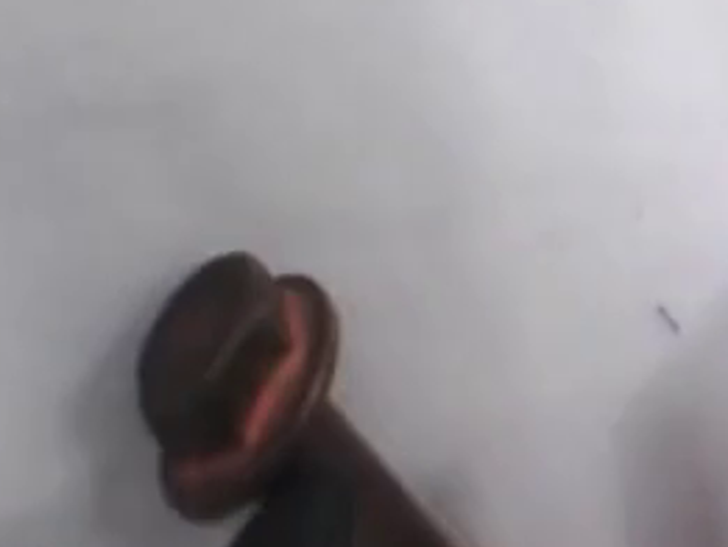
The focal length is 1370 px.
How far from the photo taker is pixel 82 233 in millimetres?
119

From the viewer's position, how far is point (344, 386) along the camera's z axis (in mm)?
130

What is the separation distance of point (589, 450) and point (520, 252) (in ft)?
0.077

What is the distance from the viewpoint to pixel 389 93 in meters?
0.123

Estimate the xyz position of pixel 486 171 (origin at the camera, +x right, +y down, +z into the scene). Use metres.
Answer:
(0.011, -0.010, 0.128)

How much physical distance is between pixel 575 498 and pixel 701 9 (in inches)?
2.03

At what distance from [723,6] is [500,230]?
0.031 m

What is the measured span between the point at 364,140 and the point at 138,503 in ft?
0.124

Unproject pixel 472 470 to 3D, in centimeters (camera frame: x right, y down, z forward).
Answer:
(1.1, 1.9, 13.7)

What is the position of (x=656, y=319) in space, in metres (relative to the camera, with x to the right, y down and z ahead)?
(0.030, 0.005, 0.139)

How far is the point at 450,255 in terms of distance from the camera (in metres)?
0.130

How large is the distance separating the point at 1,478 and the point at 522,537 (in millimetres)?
51

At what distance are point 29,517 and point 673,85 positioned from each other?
7.1 centimetres

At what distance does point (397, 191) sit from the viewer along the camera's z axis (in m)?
0.126

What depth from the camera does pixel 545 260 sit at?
133 millimetres

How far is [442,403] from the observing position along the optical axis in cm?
13.4

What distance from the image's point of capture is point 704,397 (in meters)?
0.144

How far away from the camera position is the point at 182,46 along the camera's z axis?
11.7cm
